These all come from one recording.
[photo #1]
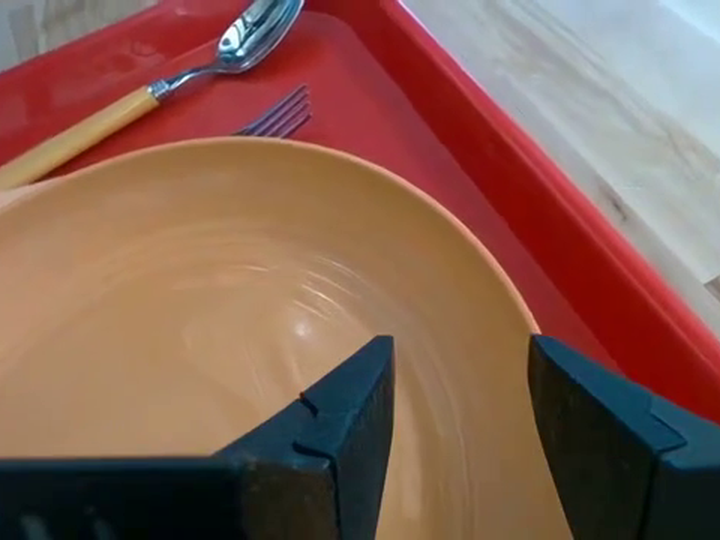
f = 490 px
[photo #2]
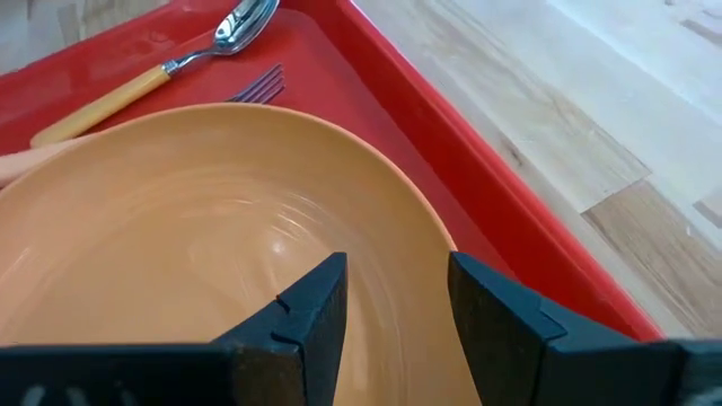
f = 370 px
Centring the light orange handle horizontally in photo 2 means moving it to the right.
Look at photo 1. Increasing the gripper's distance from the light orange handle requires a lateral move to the right.
